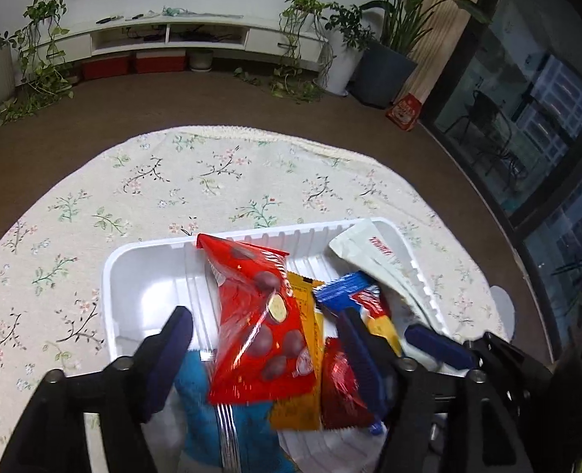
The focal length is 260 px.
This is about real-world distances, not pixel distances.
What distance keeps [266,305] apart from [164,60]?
5.963ft

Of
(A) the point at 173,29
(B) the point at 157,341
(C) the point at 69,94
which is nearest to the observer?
(B) the point at 157,341

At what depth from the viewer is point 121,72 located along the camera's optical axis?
118.0 centimetres

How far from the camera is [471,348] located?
0.436 feet

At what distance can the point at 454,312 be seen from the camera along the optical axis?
26.6cm

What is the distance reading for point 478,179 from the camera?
75.75 inches

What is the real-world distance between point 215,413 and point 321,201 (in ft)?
0.77

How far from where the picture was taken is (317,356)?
0.16 metres

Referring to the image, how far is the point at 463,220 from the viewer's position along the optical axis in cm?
145.6

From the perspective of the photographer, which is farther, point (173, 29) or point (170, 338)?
point (173, 29)

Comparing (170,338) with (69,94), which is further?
(69,94)

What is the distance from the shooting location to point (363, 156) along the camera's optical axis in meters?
0.37

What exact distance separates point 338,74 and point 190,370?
2061mm

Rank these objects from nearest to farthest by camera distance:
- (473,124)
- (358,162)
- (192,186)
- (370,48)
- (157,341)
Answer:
(157,341) < (192,186) < (358,162) < (370,48) < (473,124)

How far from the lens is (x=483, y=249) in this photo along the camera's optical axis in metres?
1.39

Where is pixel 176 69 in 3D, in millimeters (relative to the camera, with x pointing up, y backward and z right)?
(1131, -1358, -728)

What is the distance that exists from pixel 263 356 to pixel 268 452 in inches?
2.43

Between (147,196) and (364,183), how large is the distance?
0.27 meters

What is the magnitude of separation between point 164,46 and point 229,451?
1.81 meters

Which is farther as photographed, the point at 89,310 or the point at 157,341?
the point at 89,310

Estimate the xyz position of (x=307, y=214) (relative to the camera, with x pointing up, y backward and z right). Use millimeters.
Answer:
(22, -271, 17)

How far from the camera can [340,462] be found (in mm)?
140

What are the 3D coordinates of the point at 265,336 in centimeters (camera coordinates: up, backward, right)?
(-5.2, -12.9, -1.3)
